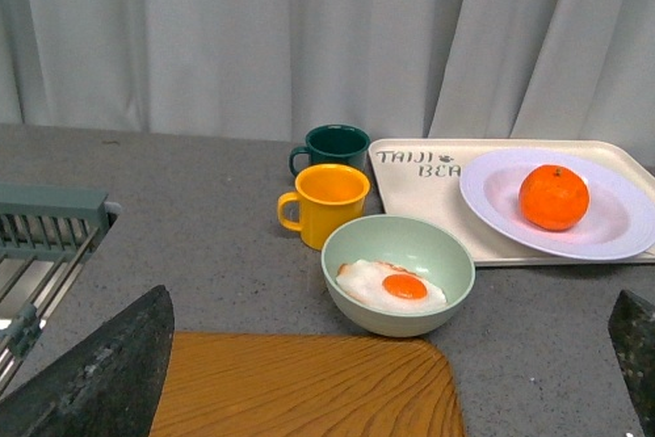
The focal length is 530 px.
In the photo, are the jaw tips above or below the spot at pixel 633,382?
above
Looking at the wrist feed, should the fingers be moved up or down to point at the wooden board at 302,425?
down
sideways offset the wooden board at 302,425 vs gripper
left by 3.6 centimetres
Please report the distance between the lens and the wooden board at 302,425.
36.9 centimetres
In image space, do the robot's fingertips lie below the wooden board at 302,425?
no
